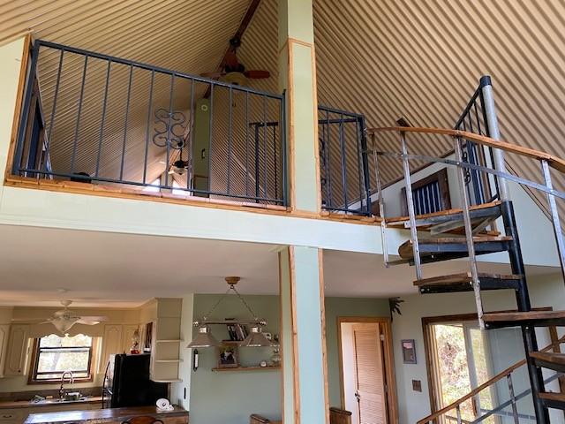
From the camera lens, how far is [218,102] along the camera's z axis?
778 centimetres

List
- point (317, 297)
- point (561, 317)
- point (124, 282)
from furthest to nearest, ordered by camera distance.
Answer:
point (124, 282), point (317, 297), point (561, 317)

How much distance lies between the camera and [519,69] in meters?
3.84

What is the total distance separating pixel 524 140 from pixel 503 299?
2.08 metres

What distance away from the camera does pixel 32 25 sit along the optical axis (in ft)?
9.74

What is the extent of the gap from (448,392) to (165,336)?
4143 millimetres

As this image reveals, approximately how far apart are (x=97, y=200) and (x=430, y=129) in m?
2.23

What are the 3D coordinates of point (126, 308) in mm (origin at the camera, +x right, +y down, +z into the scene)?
(-3478, 2157, 9633)

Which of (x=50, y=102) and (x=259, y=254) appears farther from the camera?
(x=50, y=102)

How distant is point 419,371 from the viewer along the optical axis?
637cm

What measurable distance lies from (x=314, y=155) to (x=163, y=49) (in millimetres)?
2586

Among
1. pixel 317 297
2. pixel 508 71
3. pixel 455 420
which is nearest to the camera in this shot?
pixel 317 297

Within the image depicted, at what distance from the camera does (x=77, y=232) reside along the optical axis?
106 inches

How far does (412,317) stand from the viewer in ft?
21.9

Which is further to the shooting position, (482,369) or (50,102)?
(482,369)

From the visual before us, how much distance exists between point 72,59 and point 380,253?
325 cm

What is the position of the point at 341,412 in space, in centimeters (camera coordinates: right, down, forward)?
(69, 235, 505)

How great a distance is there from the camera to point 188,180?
3311 millimetres

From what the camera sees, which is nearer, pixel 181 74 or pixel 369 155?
pixel 181 74

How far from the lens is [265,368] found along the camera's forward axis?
6.11 meters

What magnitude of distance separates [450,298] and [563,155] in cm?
253

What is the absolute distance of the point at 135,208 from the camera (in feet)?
9.11

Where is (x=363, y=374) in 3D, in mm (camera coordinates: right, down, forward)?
(1437, 2882, 7680)
